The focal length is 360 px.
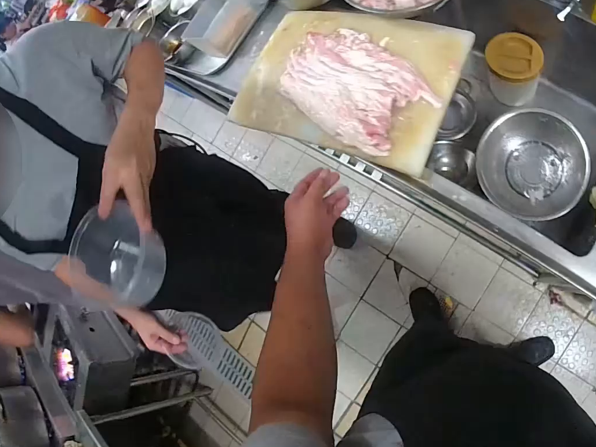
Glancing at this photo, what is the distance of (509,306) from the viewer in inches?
44.39

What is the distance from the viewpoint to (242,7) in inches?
31.32

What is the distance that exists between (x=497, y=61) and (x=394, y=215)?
823mm

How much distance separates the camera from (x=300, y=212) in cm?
49.6

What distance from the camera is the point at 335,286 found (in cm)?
148.9

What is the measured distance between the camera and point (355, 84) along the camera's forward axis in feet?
1.96

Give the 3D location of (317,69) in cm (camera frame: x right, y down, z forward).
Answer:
(2.5, -29.8, 64.9)

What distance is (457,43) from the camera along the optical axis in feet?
1.82

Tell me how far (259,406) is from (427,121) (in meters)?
0.49

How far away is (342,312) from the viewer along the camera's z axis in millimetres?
1445

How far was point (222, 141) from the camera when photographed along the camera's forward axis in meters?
1.93

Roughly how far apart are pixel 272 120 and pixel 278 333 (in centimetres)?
45.3

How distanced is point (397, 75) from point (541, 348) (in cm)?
111.7

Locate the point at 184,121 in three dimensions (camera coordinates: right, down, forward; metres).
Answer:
(-0.731, -0.632, 2.100)

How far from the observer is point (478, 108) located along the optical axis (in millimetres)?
794

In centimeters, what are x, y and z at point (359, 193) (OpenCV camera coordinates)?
(25.5, -12.5, 148.3)
